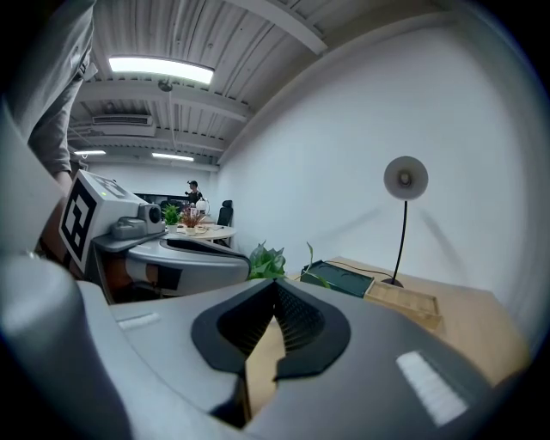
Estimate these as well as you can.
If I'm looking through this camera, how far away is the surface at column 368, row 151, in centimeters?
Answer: 68.9 cm
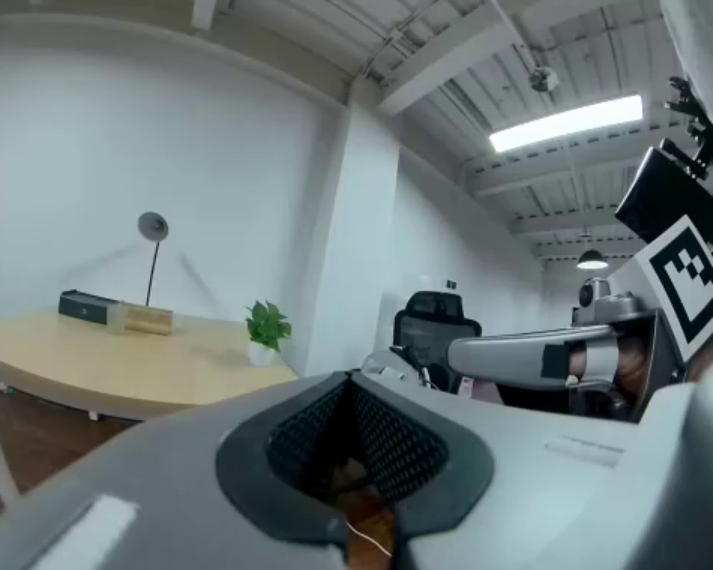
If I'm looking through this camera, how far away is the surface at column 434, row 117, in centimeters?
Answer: 202.1 cm
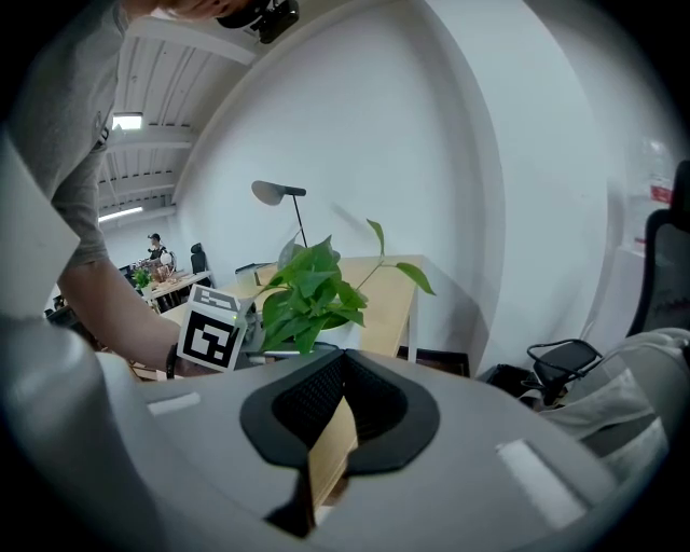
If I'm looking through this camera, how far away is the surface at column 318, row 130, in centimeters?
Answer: 83.7 cm
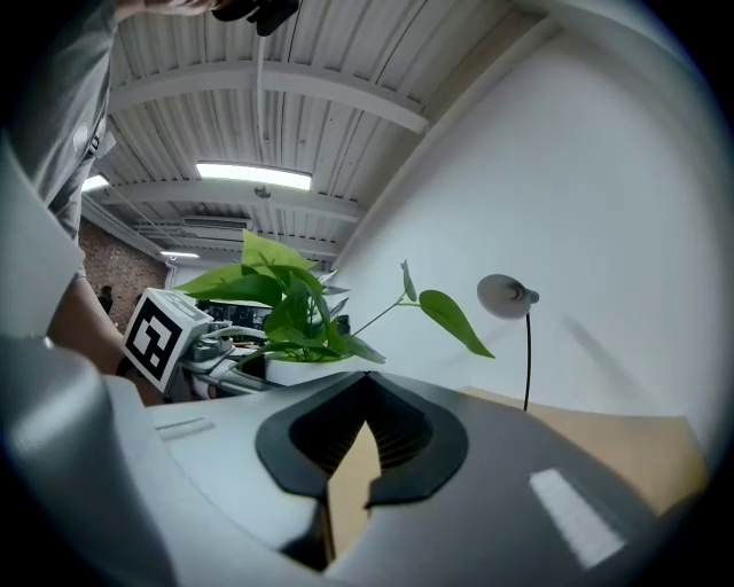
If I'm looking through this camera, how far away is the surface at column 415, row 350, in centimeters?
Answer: 128.3 cm
